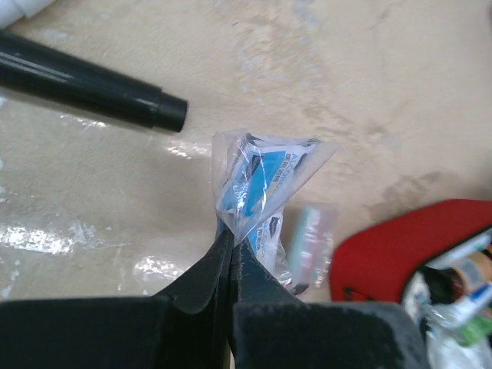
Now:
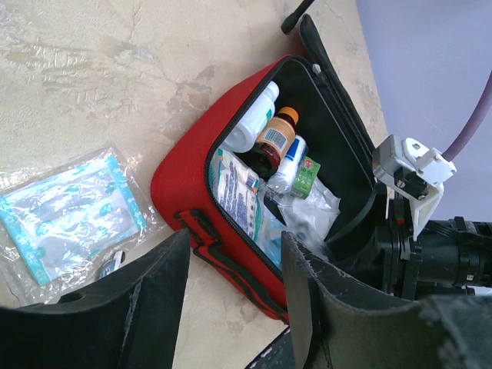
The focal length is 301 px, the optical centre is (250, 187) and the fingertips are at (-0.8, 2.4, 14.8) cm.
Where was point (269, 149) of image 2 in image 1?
[457, 279]
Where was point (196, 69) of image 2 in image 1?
[424, 170]
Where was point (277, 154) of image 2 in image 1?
[462, 288]
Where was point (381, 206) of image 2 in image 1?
out of view
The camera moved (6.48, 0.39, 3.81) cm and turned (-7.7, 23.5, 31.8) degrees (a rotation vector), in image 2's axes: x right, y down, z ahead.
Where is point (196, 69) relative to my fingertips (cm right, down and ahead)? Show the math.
Same point in image 1: (424, 170)
Lens distortion: small
Without the rotation = (424, 170) rotated by (7.7, -23.5, -31.8) degrees = (252, 85)
Shift in x = 252 - 196 = 56 px
Pixels from centre = 252 - 250 = 2 px
Depth = (focal length * move right - pixels from centre * move ahead) / shift = (301 * 6.48 - 2 * 3.81) / 56 = (1950.48 - 7.62) / 56 = 1942.86 / 56 = 34.7 cm
Right of the camera = (x - centre x) * depth / focal length = (196 - 250) * 34.7 / 301 = -6.2 cm
Down from the camera = (y - centre y) * depth / focal length = (69 - 187) * 34.7 / 301 = -13.6 cm
From the fingertips = (right, down, depth) - fingertips = (-6.2, -13.6, 34.7) - (-0.8, 2.4, 14.8) = (-5.4, -16.0, 19.9) cm
If I closed now, would that point be between the fingertips? no
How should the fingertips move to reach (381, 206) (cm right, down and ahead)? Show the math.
Same point in image 1: out of view, so can't triangulate
Depth: about 29.3 cm
Right of the camera = (x - centre x) * depth / focal length = (381 - 250) * 29.3 / 301 = 12.8 cm
Down from the camera = (y - centre y) * depth / focal length = (206 - 187) * 29.3 / 301 = 1.8 cm
From the fingertips = (right, down, depth) - fingertips = (12.8, 1.8, 29.3) - (-0.8, 2.4, 14.8) = (13.6, -0.6, 14.5) cm
If I closed now, would that point be between the fingertips? no
